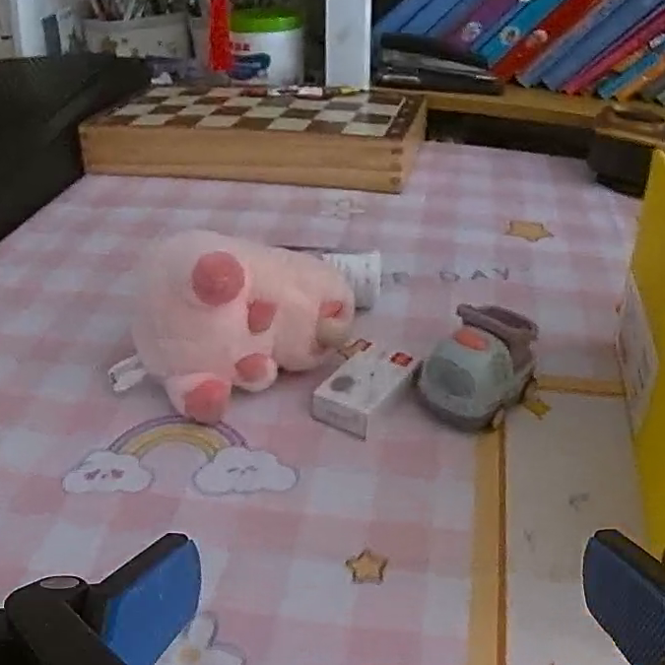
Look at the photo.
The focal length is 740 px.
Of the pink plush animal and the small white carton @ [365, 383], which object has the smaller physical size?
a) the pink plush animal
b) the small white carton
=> b
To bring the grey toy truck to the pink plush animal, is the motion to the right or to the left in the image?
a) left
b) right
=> a
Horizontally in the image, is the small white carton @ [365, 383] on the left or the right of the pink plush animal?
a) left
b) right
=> b
